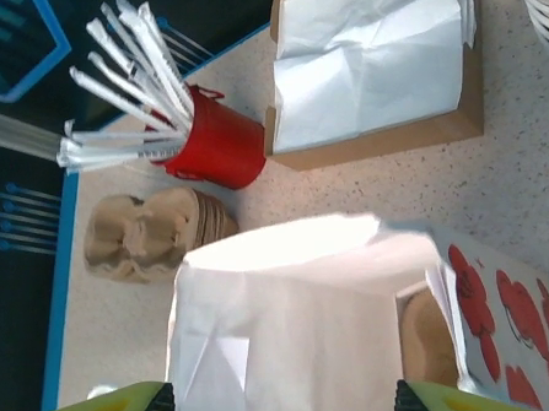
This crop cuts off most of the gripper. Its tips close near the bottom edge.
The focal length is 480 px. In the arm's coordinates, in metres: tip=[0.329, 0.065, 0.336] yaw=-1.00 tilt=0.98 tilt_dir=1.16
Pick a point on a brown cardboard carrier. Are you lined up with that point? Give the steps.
Brown cardboard carrier: at (430, 338)
Going straight down, the gripper lands at: (534, 385)
Error right in the image ≈ -0.094 m
Error up in the image ≈ 0.034 m
Image right, in the arm's axes = (cos(yaw), sin(yaw)) = (cos(-1.00), sin(-1.00)) = (0.540, -0.841)
Image up, in the arm's axes = (-sin(yaw), cos(yaw)) = (0.841, 0.540)
Move = error right × image right + error up × image up = -0.094 × (0.540, -0.841) + 0.034 × (0.841, 0.540) = (-0.022, 0.097) m
New position = tip + move = (0.329, 0.065) + (-0.022, 0.097) = (0.307, 0.162) m
Length of the move = √((-0.022)² + 0.097²) = 0.099 m
Lined up (within 0.02 m)? 0.099 ≥ 0.02, so no
